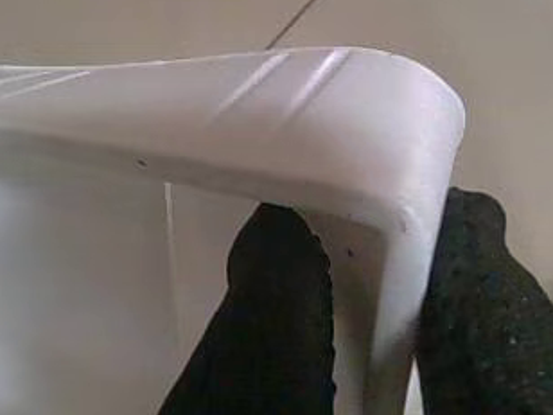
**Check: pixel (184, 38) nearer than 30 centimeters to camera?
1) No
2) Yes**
1

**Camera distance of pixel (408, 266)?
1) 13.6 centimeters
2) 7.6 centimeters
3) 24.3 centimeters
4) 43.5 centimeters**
2

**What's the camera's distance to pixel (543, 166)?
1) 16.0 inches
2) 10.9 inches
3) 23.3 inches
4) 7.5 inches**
3

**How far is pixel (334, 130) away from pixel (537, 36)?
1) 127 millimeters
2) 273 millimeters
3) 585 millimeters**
3

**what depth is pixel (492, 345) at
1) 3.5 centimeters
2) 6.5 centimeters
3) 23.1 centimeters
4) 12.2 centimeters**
2

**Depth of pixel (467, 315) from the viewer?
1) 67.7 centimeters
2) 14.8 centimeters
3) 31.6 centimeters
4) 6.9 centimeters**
4

